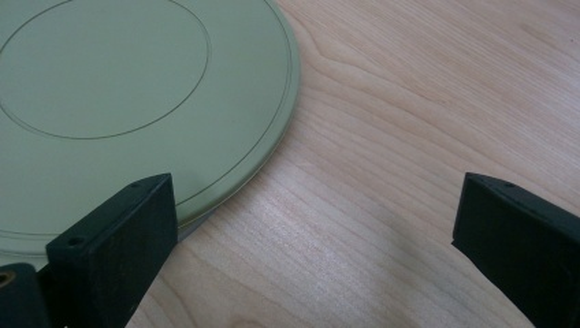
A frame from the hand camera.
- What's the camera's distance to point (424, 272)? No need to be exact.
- 11 cm
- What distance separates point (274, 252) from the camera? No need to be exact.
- 11 cm
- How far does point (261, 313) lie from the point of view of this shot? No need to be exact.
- 10 cm
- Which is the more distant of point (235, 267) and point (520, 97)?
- Point (520, 97)
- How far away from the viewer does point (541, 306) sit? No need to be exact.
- 6 cm
